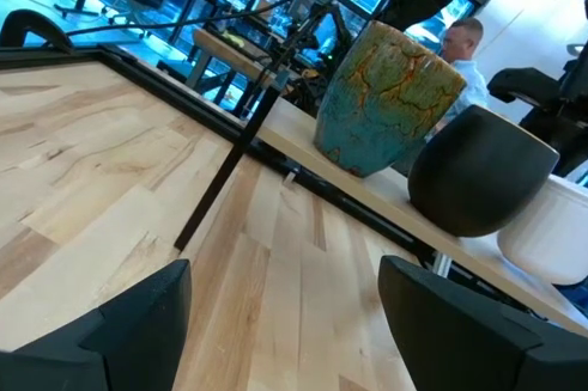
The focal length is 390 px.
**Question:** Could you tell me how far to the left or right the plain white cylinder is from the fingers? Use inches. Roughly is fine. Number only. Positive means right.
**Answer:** 11

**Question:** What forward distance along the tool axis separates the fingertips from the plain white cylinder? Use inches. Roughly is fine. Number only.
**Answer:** 9

